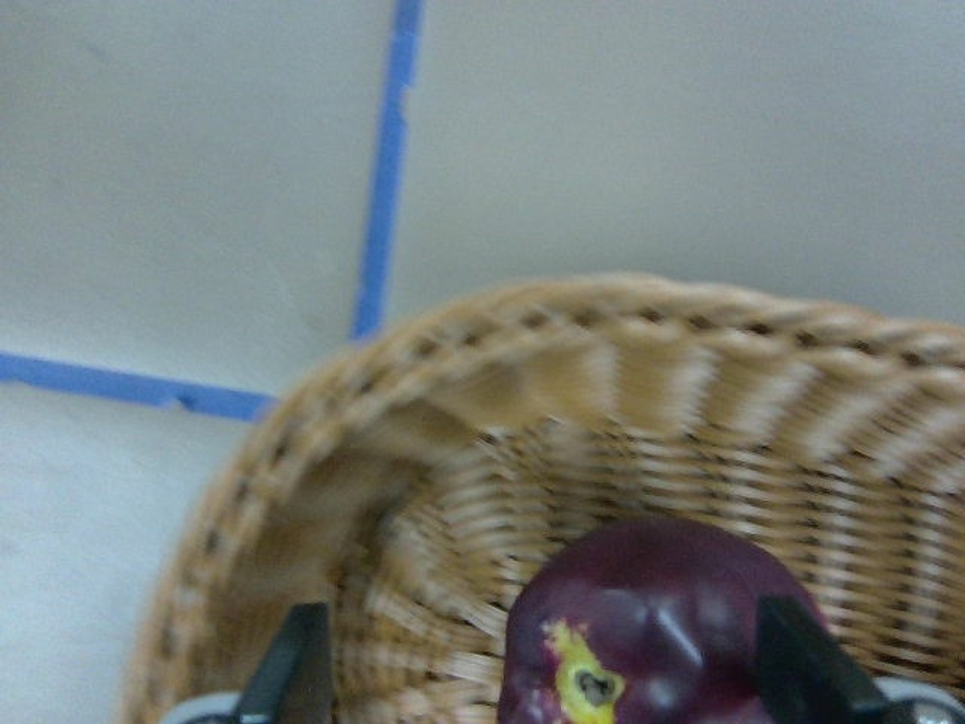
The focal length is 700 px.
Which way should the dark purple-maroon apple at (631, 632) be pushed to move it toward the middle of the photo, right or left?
Left.
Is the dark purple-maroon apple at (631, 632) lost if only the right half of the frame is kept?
No.
